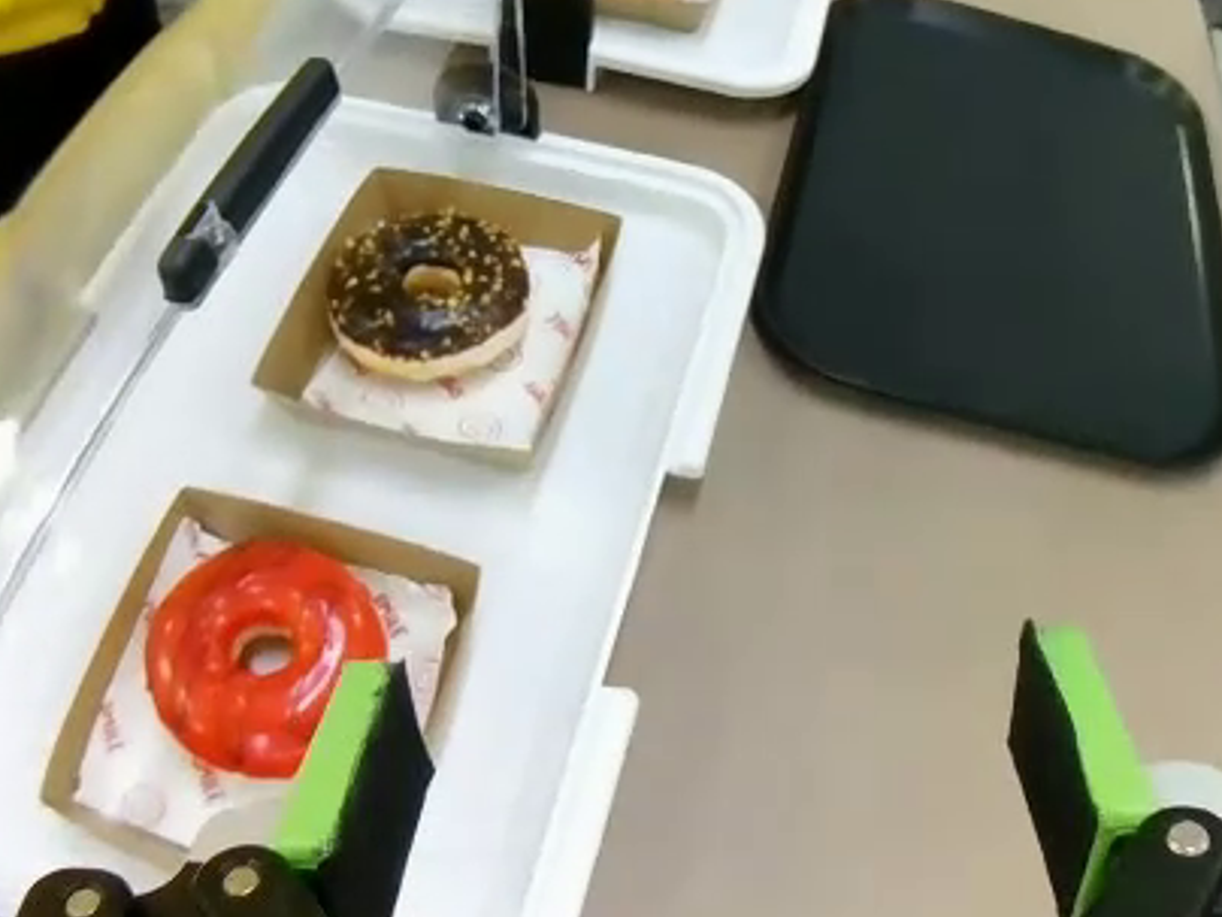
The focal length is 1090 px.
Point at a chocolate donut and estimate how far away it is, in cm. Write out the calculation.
Pixel: (434, 285)
Endpoints: (328, 296), (527, 296)
Apparent size = 527 - 328 = 199 px
True size: about 9.2 cm
Distance = focal length * true size / apparent size = 1090 * 9.2 / 199 = 50.4 cm
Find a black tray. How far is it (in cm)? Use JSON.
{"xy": [999, 255], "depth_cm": 57.7}
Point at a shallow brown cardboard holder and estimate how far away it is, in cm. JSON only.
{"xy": [231, 519], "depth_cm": 42.0}
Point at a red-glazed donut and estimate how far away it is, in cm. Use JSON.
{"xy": [246, 718], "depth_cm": 36.2}
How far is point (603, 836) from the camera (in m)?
0.381
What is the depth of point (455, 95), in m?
0.538
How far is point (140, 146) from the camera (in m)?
0.334
